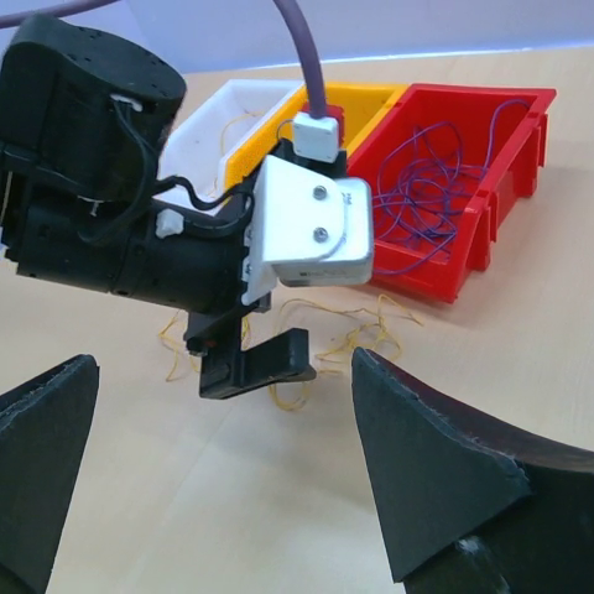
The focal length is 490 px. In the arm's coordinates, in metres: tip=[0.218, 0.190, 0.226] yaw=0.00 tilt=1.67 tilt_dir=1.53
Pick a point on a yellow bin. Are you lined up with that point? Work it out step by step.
Yellow bin: pixel (365, 104)
Where the gripper would land if it went straight down: (369, 567)
Gap right in the image ≈ 0.091 m
Gap up in the image ≈ 0.382 m
Image right, in the arm's axes = (cos(yaw), sin(yaw)) = (cos(0.00), sin(0.00)) = (1.000, 0.000)
Image up, in the arm's axes = (-sin(yaw), cos(yaw)) = (0.000, 1.000)
Move = gap right * image right + gap up * image up = 0.091 * (1.000, 0.000) + 0.382 * (0.000, 1.000) = (0.091, 0.382) m
Target = tip + move = (0.218, 0.190) + (0.091, 0.382) = (0.309, 0.572) m
Length of the move = sqrt(0.091^2 + 0.382^2) = 0.393 m
Lined up (within 0.02 m)? 0.393 >= 0.02, so no
